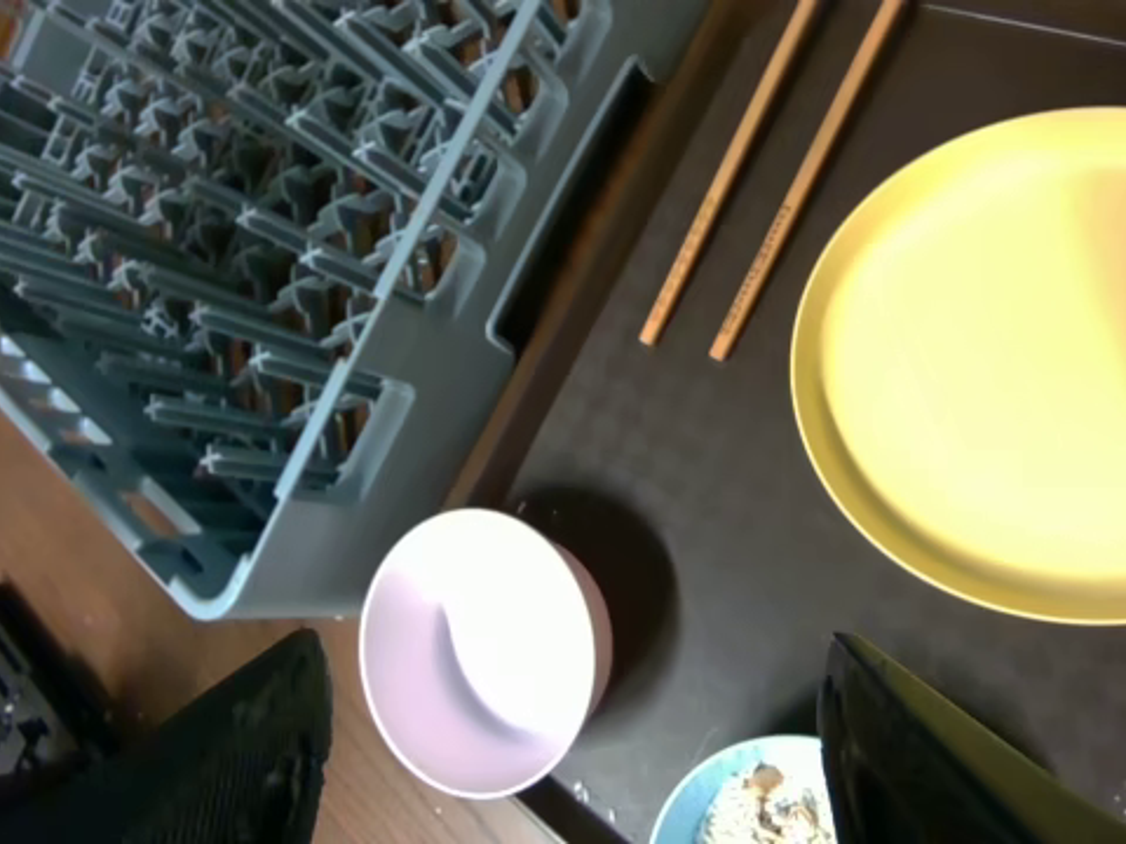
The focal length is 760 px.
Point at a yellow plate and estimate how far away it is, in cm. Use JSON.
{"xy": [1059, 338], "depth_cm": 28.0}
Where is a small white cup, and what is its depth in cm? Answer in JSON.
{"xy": [486, 641], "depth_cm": 36.8}
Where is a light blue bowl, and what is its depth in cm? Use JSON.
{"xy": [789, 751], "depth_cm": 28.1}
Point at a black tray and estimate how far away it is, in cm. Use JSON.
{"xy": [669, 484], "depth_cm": 34.3}
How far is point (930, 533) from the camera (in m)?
0.289
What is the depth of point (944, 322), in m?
0.298
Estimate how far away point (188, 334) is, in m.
0.491
